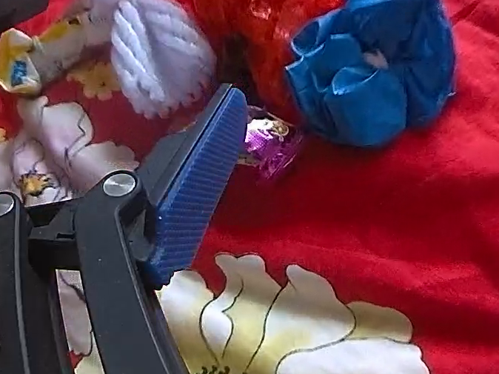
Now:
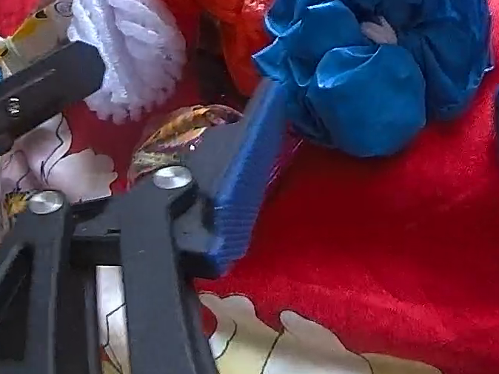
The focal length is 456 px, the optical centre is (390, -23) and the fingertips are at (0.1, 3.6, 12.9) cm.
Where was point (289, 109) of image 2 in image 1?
[306, 110]
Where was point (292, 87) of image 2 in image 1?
[311, 93]
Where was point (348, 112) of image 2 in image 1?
[353, 113]
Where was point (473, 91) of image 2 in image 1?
[440, 107]
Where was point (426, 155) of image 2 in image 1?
[405, 149]
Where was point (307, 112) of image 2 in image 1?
[321, 112]
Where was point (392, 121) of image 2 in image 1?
[384, 122]
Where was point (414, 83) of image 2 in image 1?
[399, 98]
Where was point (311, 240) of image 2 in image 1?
[313, 211]
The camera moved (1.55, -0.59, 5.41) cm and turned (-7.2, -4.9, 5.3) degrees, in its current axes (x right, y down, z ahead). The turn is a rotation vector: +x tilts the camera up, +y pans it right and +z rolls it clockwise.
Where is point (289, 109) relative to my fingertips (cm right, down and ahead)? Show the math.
Match in image 1: (306, 110)
Lens distortion: small
With the camera's turn undone = (306, 110) rotated by (7.2, 4.9, -5.3) degrees = (357, 54)
Shift in x = 357 - 289 = 68 px
Pixels from centre = 357 - 390 = -33 px
Depth = (focal length * move right - pixels from centre * move ahead) / shift = (456 * 1.55 - (-33) * 5.41) / 68 = (706.8 - (-178.53)) / 68 = 885.33 / 68 = 13.0 cm
Right of the camera ≈ -3.0 cm
Down from the camera ≈ 4.0 cm
Offset = (right, down, depth) - fingertips = (-3.0, 4.0, 13.0) - (0.1, 3.6, 12.9) = (-3.1, 0.4, 0.1) cm
Between the fingers? maybe
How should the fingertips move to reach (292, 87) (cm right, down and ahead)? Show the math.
Match in image 1: (311, 93)
Lens distortion: small
With the camera's turn undone = (311, 93) rotated by (7.2, 4.9, -5.3) degrees = (360, 38)
Shift in x = 360 - 292 = 68 px
Pixels from centre = 360 - 390 = -30 px
Depth = (focal length * move right - pixels from centre * move ahead) / shift = (456 * 1.55 - (-30) * 5.41) / 68 = (706.8 - (-162.3)) / 68 = 869.1 / 68 = 12.8 cm
Right of the camera ≈ -2.9 cm
Down from the camera ≈ 3.2 cm
Offset = (right, down, depth) - fingertips = (-2.9, 3.2, 12.8) - (0.1, 3.6, 12.9) = (-3.0, -0.4, -0.1) cm
Between the fingers? maybe
